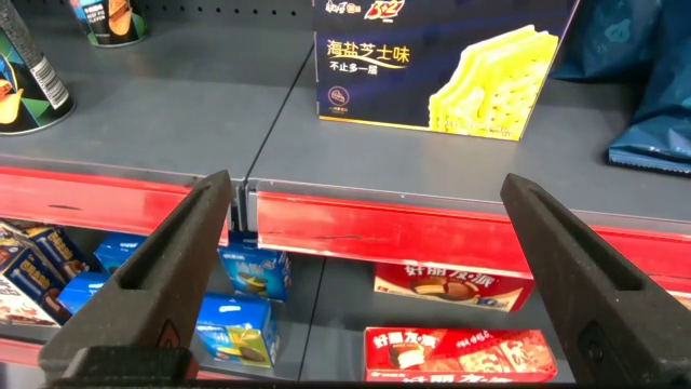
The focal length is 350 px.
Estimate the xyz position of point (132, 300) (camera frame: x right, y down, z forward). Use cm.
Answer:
(-4.2, 2.1, 6.9)

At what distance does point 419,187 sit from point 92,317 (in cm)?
20.1

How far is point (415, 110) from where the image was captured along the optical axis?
0.912ft

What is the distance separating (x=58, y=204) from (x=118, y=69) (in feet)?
0.611

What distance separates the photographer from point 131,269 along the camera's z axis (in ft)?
0.251

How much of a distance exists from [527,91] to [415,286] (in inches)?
17.29

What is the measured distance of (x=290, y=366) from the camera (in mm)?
549

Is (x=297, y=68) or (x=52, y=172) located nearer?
(x=52, y=172)

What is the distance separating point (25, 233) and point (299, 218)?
22.20 inches

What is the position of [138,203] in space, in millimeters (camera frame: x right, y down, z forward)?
(-148, 7, 251)

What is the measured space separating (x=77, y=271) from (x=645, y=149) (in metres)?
0.803

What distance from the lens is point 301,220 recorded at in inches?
9.48

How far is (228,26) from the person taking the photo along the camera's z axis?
474 mm

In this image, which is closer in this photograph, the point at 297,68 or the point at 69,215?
the point at 69,215

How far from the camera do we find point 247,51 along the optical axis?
41.1 centimetres

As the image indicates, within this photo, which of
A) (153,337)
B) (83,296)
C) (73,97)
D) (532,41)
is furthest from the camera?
(83,296)

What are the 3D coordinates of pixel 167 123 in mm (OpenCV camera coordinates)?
(-151, -60, 299)

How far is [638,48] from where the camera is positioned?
0.991 ft

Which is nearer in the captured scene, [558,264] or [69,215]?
[558,264]

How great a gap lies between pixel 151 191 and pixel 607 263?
10.14 inches

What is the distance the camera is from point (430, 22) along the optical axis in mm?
234

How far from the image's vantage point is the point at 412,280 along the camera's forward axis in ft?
2.002

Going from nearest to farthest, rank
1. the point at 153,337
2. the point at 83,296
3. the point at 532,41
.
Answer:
1. the point at 153,337
2. the point at 532,41
3. the point at 83,296
